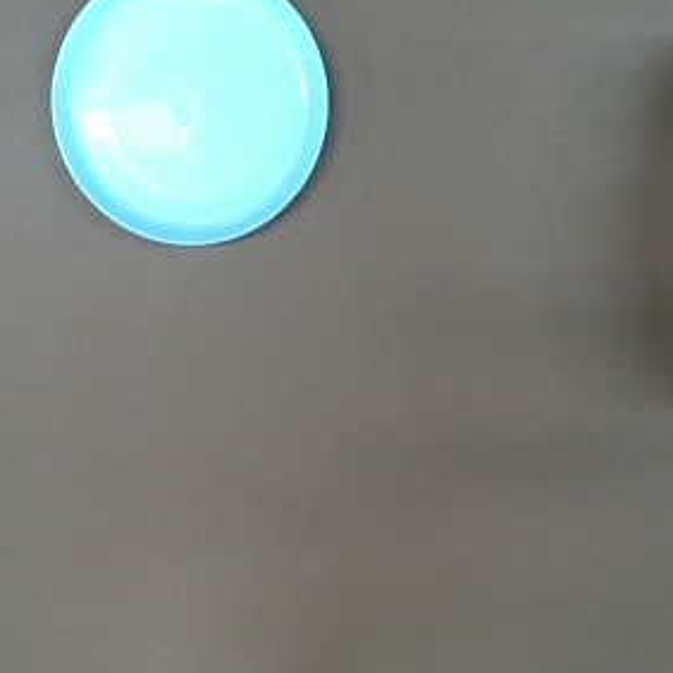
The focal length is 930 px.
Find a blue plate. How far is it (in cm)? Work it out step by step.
Location: (192, 75)
Edge pixels: (53, 101), (325, 101)
Span in the image = 325 - 53 = 272 px
Actual span ≈ 18.3 cm
Depth = focal length * actual span / span in the image = 930 * 18.3 / 272 = 62.6 cm
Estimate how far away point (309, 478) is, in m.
0.684
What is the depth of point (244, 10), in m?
0.608
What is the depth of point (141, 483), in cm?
68.7
